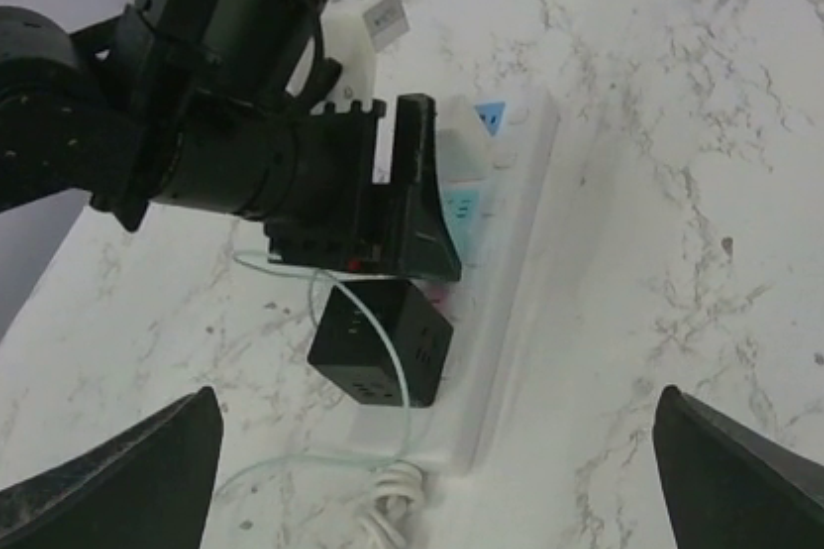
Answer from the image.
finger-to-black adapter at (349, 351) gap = 0.31 m.
